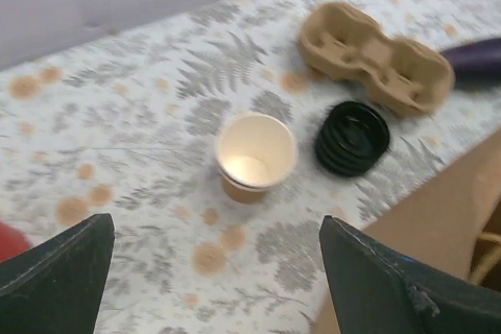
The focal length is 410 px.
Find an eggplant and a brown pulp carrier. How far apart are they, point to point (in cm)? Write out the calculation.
Eggplant: at (484, 57), depth ≈ 56.4 cm
Brown pulp carrier: at (375, 44), depth ≈ 56.8 cm
Difference across the image ≈ 15.4 cm
Depth difference = 56.8 - 56.4 = 0.4 cm
Straight-line distance = √(difference across the image² + depth difference²) = √(15.4² + 0.4²) = 15.4 cm
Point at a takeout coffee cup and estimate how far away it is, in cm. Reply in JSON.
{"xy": [256, 153], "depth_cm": 49.5}
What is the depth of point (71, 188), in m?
0.525
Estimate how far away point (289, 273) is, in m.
0.500
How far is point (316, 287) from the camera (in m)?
0.496
